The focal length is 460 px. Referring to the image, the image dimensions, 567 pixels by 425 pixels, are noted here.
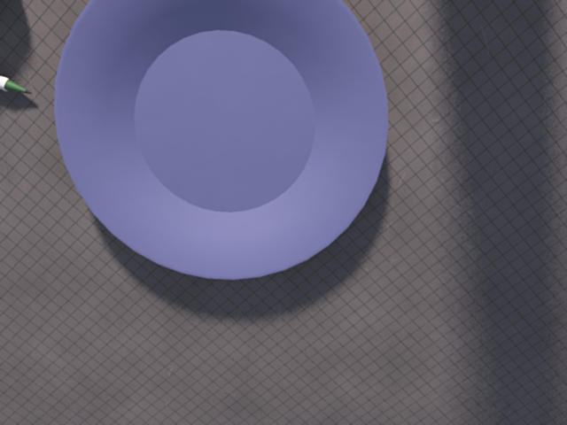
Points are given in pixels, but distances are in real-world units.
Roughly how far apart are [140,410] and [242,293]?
0.149 m

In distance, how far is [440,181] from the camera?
33.1 cm

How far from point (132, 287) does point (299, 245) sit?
0.455ft

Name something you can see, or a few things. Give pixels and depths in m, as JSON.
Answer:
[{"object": "plate", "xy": [221, 127], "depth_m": 0.316}]

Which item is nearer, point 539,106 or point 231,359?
point 539,106

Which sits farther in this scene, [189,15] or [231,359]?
[231,359]

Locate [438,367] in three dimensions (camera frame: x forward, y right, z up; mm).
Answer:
(385, 129, -129)

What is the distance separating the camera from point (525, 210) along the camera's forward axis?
1.108ft

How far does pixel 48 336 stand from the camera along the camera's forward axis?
379mm

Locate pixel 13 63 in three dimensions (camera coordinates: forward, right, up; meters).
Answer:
(0.307, -0.179, 0.099)

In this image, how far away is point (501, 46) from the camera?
0.300 meters

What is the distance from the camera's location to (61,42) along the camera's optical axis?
0.991 feet

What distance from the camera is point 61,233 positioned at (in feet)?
1.141

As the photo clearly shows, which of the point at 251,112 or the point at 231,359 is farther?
the point at 231,359

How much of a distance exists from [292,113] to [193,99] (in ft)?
0.220

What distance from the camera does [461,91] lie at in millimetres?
310

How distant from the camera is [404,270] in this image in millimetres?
355

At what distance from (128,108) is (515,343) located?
1.142ft
